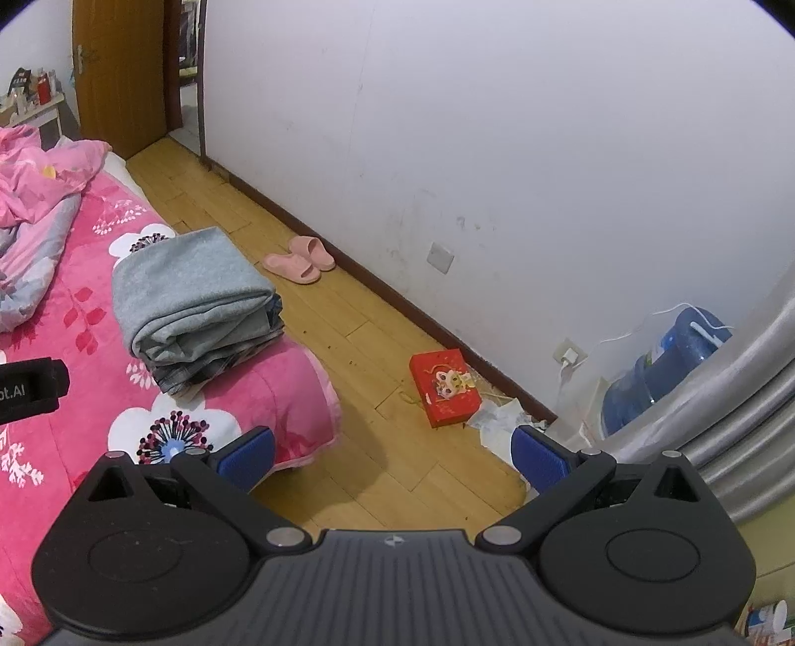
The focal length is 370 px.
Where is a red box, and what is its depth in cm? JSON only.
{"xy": [445, 384], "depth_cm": 121.7}
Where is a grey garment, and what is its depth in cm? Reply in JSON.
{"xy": [194, 308], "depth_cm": 47.8}
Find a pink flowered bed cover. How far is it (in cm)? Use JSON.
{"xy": [112, 407], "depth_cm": 51.2}
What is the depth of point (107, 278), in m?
0.69
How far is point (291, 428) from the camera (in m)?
0.64
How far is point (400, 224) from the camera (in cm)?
122.4
